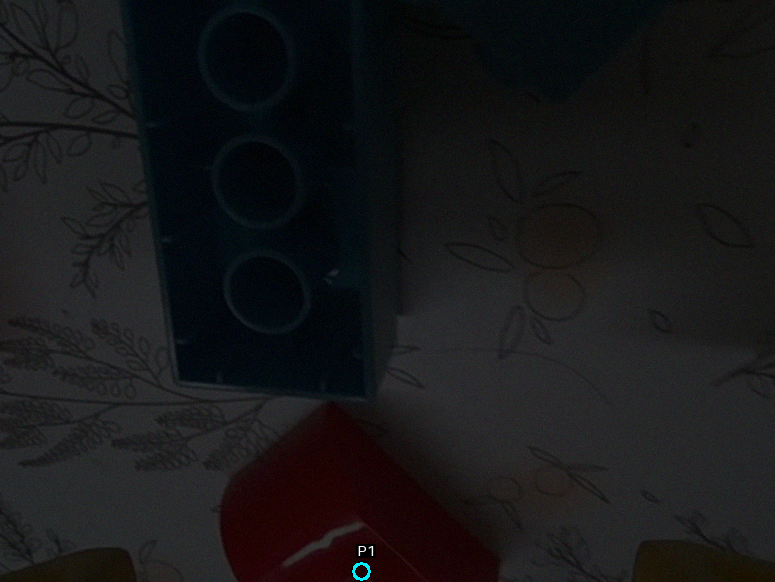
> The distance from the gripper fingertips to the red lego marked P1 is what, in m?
around 0.035 meters
